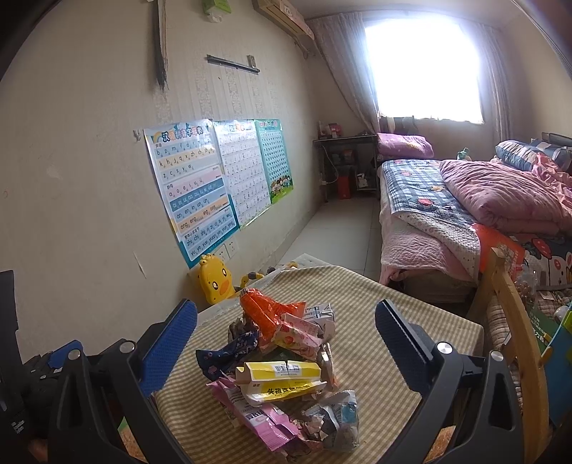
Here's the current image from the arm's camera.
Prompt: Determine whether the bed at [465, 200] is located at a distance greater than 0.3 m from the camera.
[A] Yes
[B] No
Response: [A] Yes

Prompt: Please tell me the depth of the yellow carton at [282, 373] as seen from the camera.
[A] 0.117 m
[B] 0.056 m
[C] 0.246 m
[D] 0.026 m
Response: [C] 0.246 m

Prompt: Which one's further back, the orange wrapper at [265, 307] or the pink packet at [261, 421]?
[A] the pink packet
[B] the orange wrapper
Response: [B] the orange wrapper

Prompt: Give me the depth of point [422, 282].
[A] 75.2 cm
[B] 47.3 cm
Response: [B] 47.3 cm

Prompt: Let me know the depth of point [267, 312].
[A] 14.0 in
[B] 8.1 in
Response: [A] 14.0 in

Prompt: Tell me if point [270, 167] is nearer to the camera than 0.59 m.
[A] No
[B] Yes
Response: [A] No

